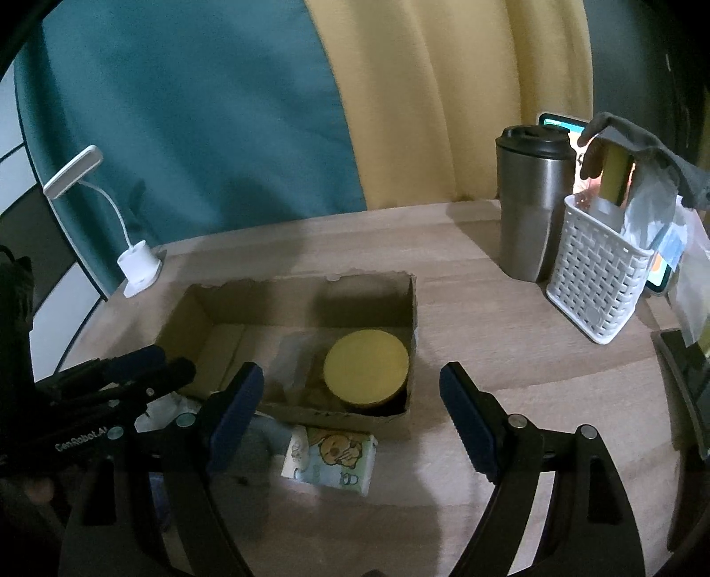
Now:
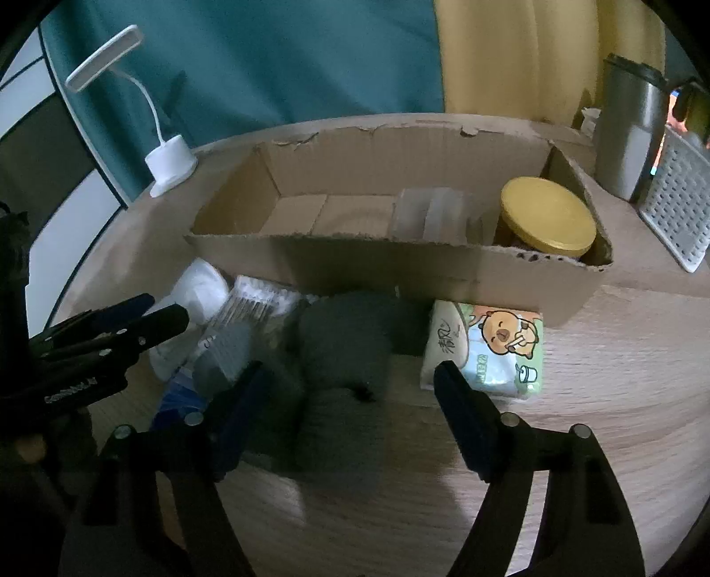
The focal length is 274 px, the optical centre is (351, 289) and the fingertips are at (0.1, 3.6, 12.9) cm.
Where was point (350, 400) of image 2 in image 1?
[235, 485]
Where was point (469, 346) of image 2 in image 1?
[309, 458]
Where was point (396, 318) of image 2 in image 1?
[271, 434]
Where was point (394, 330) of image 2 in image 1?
[270, 442]
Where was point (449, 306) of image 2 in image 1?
[302, 430]
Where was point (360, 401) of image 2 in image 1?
[242, 485]
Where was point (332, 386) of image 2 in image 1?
[226, 476]
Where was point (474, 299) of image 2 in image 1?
[321, 425]
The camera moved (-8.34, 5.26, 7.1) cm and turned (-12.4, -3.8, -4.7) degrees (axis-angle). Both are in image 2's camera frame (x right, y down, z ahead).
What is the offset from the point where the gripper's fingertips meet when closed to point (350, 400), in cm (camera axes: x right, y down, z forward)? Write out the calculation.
Match in image 1: (235, 485)
Lens distortion: too large to triangulate
Depth ≈ 11.2 cm
Right of the camera ≈ 0.0 cm
Down from the camera ≈ 4.8 cm
Offset = (right, down, depth) - fingertips = (0.0, 4.8, 11.2) - (0.1, 3.6, 12.9) = (-0.1, 1.2, -1.7) cm
Would the fingertips close on that exact spot? yes
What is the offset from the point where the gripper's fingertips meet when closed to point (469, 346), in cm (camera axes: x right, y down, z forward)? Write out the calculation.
Match in image 1: (309, 458)
Lens distortion: too large to triangulate
Depth ≈ 12.1 cm
Right of the camera ≈ 5.7 cm
Down from the camera ≈ 2.7 cm
Offset = (right, down, depth) - fingertips = (5.7, 2.7, 12.1) - (0.1, 3.6, 12.9) = (5.6, -0.9, -0.8) cm
Would the fingertips close on that exact spot? no
